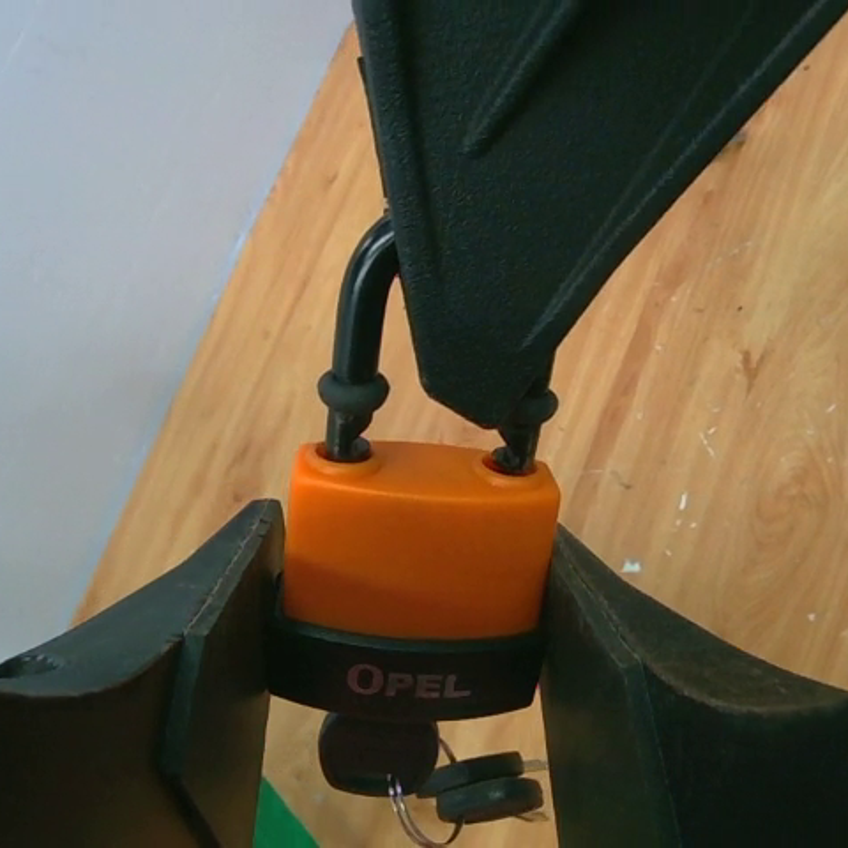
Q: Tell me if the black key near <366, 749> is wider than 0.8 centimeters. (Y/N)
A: Y
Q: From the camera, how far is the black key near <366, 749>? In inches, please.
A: 5.1 inches
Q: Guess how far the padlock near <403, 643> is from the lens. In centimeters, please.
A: 11.9 centimeters
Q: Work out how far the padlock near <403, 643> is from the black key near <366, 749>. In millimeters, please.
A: 25 millimeters
